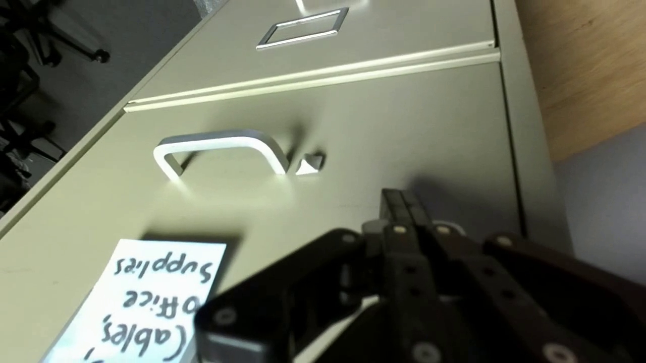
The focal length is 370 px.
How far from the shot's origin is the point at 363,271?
122 mm

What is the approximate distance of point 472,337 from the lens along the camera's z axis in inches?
3.30

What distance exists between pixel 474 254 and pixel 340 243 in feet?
0.130

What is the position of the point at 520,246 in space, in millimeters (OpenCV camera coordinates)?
(61, 20, 116)

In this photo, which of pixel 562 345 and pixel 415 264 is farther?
pixel 415 264

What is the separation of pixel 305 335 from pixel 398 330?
0.124 feet

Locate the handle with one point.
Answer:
(219,141)

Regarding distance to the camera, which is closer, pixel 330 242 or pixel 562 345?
pixel 562 345

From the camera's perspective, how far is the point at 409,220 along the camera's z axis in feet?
0.451

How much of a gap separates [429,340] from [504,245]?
5.9 cm

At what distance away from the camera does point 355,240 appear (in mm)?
119

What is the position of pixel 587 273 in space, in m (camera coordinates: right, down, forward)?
(0.073, 0.025, 0.103)

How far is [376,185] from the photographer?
0.256 meters

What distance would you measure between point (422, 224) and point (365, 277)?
0.029 m

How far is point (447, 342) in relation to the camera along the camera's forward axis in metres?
0.072

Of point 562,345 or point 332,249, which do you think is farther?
point 332,249

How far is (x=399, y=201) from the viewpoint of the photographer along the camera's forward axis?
153 millimetres

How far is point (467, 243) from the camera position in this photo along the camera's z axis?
0.121 m
